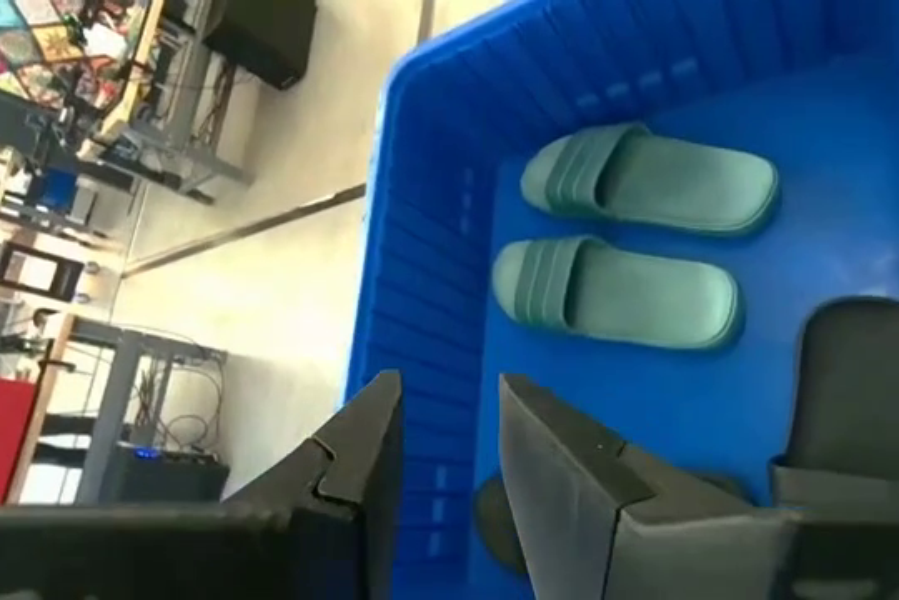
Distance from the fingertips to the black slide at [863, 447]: 43.2 cm.
